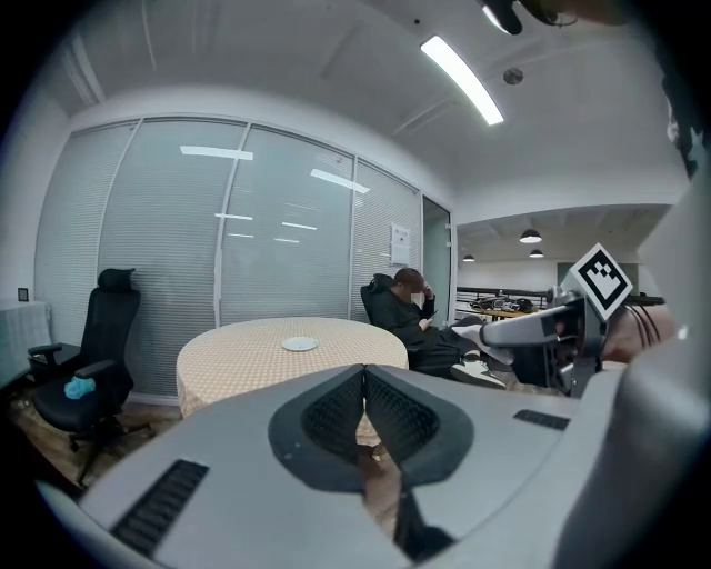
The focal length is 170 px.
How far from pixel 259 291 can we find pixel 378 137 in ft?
7.354

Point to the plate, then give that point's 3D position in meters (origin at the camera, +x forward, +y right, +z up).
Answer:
[299, 346], at (0.648, -0.239, -0.256)

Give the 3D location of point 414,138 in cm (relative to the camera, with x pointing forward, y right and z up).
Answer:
(210.3, 91.8, 233.2)

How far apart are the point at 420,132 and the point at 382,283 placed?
2.663m

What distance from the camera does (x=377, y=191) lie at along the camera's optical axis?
1.723 m

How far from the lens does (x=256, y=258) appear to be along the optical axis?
1129 mm

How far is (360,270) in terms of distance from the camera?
1.635m

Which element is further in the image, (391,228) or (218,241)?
(391,228)

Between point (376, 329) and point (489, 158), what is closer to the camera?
point (376, 329)

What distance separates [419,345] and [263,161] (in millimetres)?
1825

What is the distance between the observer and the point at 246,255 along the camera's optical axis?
1089 millimetres

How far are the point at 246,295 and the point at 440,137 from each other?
367.3 cm

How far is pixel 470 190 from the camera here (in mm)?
2420

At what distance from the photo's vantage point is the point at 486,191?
2195 millimetres

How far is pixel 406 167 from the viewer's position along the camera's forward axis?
6.509 ft

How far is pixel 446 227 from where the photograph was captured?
2691 millimetres

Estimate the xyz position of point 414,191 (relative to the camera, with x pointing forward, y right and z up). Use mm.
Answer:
(2090, 797, 1284)

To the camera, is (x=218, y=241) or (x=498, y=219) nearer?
(x=218, y=241)
